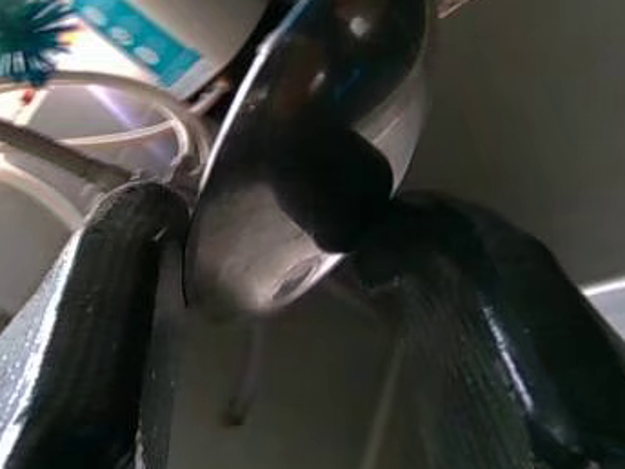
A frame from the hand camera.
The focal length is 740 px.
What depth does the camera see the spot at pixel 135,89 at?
450 mm
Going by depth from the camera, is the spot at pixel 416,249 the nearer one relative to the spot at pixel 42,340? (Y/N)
N
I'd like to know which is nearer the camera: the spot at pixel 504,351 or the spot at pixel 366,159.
the spot at pixel 504,351
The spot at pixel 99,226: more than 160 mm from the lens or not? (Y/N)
N
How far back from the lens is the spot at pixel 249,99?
82 mm
